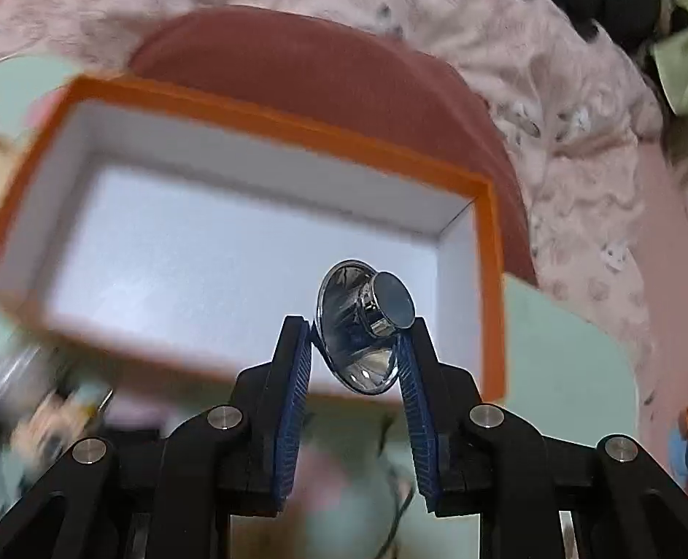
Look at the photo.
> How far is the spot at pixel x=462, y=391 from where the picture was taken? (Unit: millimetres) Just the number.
92
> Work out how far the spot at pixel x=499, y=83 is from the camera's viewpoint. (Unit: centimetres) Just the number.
51.1
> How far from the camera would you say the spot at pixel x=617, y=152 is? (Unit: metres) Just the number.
0.581
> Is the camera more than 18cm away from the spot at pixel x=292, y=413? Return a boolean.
False
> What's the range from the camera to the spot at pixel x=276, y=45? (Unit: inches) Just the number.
11.3
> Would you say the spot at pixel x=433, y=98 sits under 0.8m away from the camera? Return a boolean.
True
